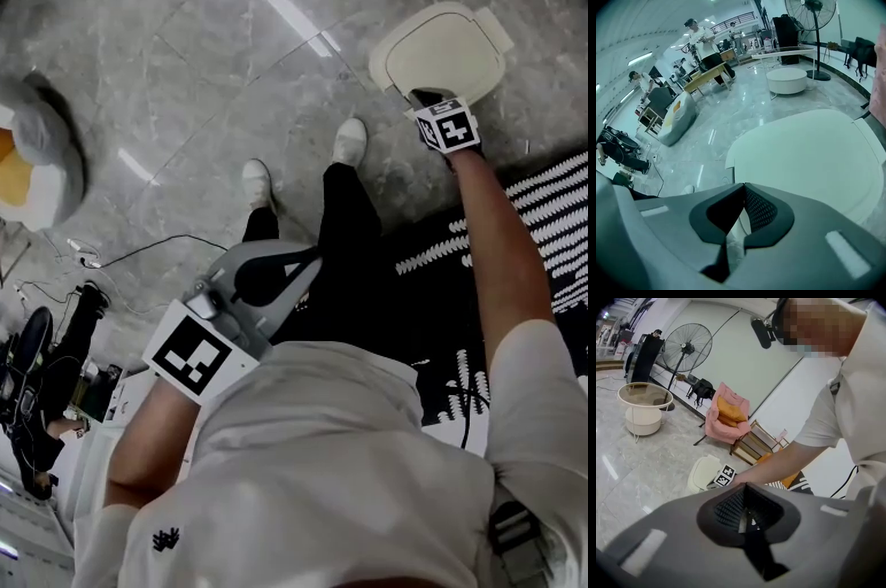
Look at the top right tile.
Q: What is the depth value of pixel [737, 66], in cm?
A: 268.4
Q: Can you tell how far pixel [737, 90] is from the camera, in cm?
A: 124.5
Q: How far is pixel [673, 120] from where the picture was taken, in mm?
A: 940
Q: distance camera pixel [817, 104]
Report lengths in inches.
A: 22.1
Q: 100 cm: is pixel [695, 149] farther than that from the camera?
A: nope
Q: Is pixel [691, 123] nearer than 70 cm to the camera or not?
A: nope
